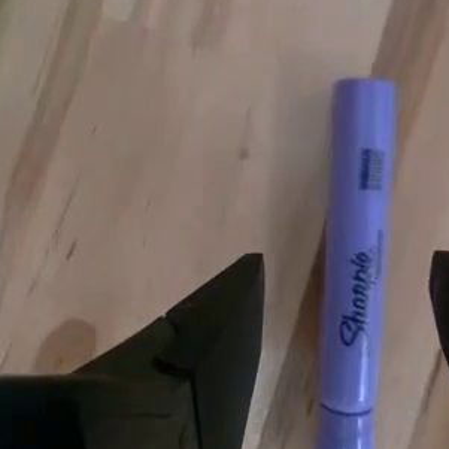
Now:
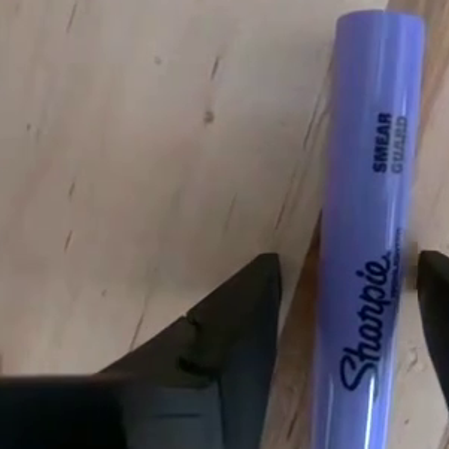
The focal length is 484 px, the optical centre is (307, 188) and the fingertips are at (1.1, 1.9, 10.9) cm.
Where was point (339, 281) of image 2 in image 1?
[337, 267]
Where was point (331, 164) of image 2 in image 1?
[332, 184]
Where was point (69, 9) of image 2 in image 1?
[146, 80]
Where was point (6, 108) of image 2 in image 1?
[102, 150]
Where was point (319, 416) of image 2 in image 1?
[326, 367]
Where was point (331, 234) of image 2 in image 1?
[332, 233]
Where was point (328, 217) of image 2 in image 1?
[330, 220]
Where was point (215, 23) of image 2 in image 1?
[247, 85]
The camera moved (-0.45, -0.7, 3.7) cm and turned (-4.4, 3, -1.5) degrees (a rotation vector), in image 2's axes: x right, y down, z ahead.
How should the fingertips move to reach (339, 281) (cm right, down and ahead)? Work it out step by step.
In image 1: (337, 267)
Lens distortion: small
With the camera's turn undone = (337, 267) rotated by (4.4, -3, 1.5) degrees = (310, 230)
Shift in y = 230 - 281 = -51 px
Pixels from centre = 230 - 188 = 42 px
Depth = (focal length · move down - pixels from centre · move ahead) / shift = (484 · (-0.7) - 42 · 3.7) / (-51) = (-338.8 - 155.4) / (-51) = -494.2 / (-51) = 9.7 cm
Right of the camera = (x - centre x) · depth / focal length = (339 - 307) · 9.7 / 484 = 0.6 cm
Down from the camera = (y - centre y) · depth / focal length = (281 - 188) · 9.7 / 484 = 1.9 cm
Offset = (right, down, depth) - fingertips = (0.6, 1.9, 9.7) - (1.1, 1.9, 10.9) = (-0.5, 0.0, -1.2) cm
Would the fingertips close on that exact spot? yes
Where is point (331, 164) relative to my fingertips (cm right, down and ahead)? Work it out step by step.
In image 1: (332, 184)
Lens distortion: small
With the camera's turn undone = (332, 184) rotated by (4.4, -3, 1.5) degrees = (307, 147)
Shift in x = 307 - 331 = -24 px
Pixels from centre = 307 - 307 = 0 px
Depth = (focal length · move right - pixels from centre · move ahead) / shift = (484 · (-0.45) - 0 · 3.7) / (-24) = (-217.8 - 0) / (-24) = -217.8 / (-24) = 9.1 cm
Right of the camera = (x - centre x) · depth / focal length = (331 - 307) · 9.1 / 484 = 0.5 cm
Down from the camera = (y - centre y) · depth / focal length = (164 - 188) · 9.1 / 484 = -0.5 cm
Offset = (right, down, depth) - fingertips = (0.5, -0.5, 9.1) - (1.1, 1.9, 10.9) = (-0.6, -2.4, -1.8) cm
Would the fingertips close on that exact spot? no
